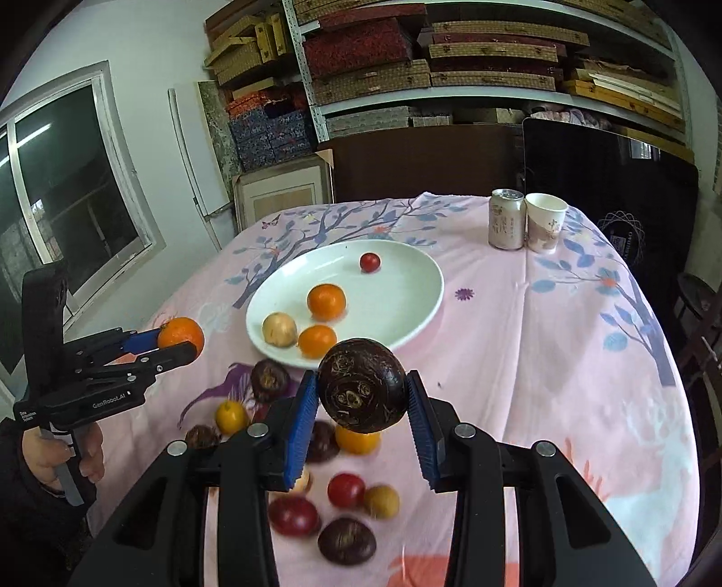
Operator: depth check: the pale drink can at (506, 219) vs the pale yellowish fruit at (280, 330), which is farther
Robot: the pale drink can
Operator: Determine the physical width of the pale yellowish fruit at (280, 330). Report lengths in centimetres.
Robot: 4.1 centimetres
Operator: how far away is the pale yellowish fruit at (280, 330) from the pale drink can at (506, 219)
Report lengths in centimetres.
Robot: 36.4 centimetres
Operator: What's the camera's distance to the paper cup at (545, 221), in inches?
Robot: 13.4 inches
